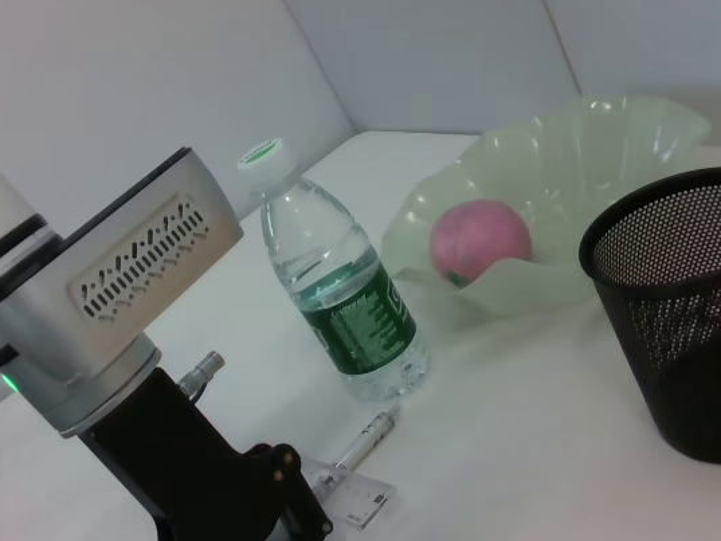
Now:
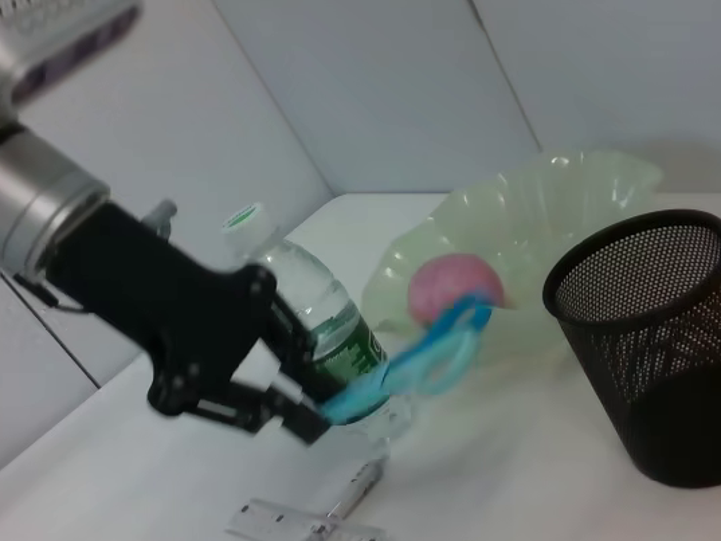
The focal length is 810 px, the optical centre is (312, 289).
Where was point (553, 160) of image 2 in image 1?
[593, 105]
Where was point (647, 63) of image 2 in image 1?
[704, 4]
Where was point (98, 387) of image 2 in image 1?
hidden
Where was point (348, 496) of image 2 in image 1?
[358, 446]
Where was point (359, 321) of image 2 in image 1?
[378, 268]
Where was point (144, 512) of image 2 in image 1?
hidden
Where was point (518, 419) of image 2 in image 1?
[539, 378]
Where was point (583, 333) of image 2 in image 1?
[619, 297]
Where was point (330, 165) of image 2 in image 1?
[355, 100]
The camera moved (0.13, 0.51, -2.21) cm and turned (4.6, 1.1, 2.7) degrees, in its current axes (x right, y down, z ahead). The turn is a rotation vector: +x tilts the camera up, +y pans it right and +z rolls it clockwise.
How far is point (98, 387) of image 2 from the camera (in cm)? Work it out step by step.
Same point in image 1: hidden, so can't triangulate
Depth ~ 94.4 cm
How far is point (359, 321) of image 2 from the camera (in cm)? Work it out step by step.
Same point in image 1: (378, 268)
Lens distortion: small
With the camera's turn undone = (378, 268) rotated by (-4.6, -1.1, -2.7) degrees = (363, 330)
Parallax in y = 330 - 321 = 9 px, too small to triangulate
Depth ~ 52.2 cm
